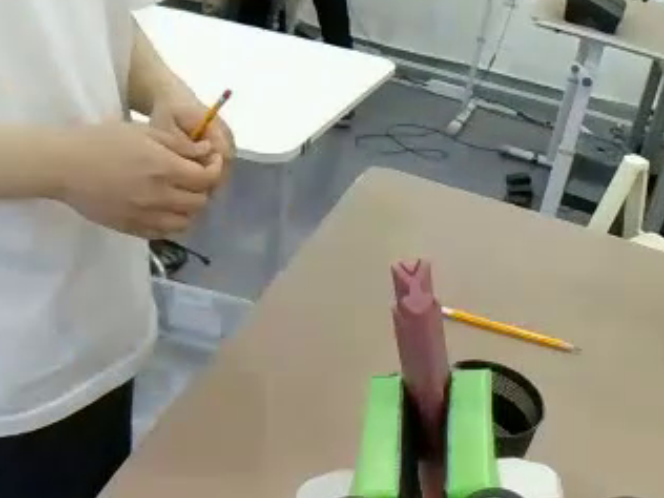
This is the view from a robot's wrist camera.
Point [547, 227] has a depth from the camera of 99.0 cm.
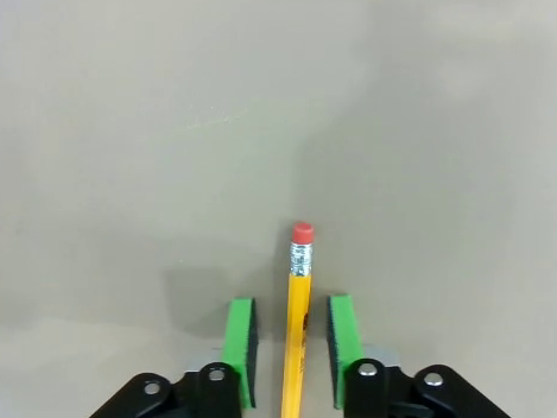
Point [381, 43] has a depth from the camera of 12.5 cm.
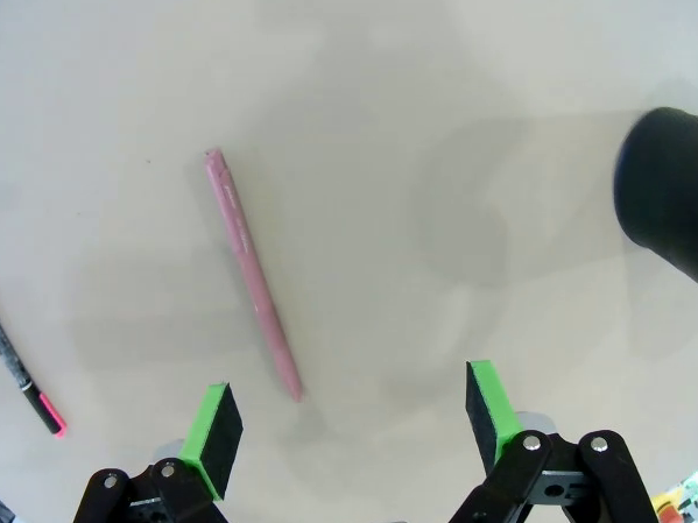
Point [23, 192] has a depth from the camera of 18.4 cm.
